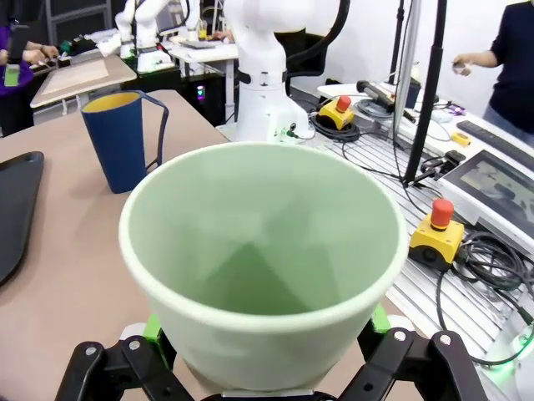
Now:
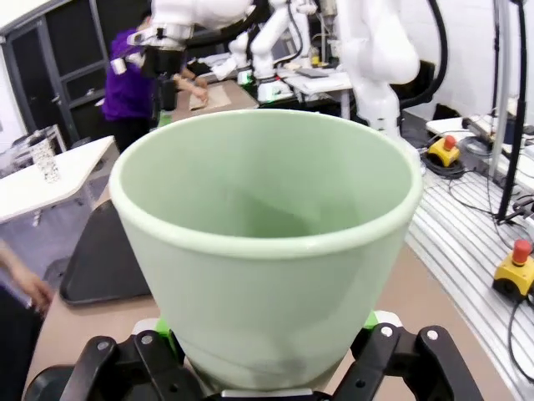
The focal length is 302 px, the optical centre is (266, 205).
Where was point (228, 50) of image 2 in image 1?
[115, 24]
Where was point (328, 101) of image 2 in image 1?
[213, 75]
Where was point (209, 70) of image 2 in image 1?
[95, 47]
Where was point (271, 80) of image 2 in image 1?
[153, 50]
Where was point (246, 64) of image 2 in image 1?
[130, 38]
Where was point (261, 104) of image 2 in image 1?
[140, 74]
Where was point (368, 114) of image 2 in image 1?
[250, 66]
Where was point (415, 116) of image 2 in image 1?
[304, 92]
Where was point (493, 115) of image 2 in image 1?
[391, 83]
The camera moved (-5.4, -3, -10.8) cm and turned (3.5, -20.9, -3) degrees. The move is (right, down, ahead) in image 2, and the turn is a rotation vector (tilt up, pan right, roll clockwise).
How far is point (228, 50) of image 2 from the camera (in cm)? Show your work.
Same point in image 1: (115, 24)
Lens distortion: too large to triangulate
Estimated depth ~ 403.3 cm
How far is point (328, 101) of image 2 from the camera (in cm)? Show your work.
Same point in image 1: (213, 75)
Lens distortion: too large to triangulate
Estimated depth ~ 255.4 cm
